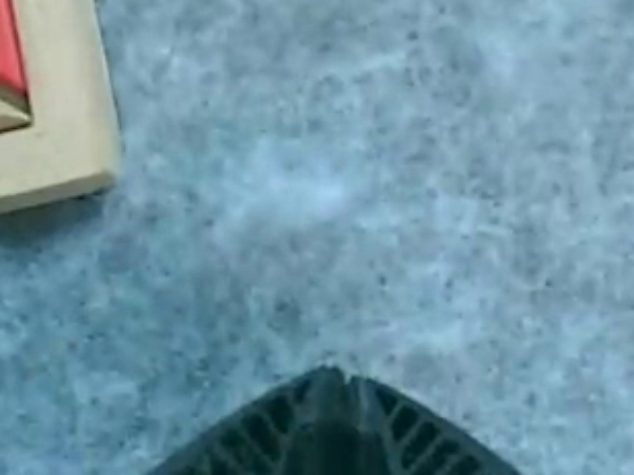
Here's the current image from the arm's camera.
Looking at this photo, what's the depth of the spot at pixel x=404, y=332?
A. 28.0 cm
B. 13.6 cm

B.

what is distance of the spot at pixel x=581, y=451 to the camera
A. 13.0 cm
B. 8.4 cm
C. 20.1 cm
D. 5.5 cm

A.

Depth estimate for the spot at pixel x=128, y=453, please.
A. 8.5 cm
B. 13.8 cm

B.

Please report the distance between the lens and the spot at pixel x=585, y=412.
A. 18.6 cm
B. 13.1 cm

B.

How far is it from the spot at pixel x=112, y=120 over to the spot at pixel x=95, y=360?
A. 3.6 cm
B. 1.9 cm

A.

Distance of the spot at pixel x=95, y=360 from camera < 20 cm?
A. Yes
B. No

A.

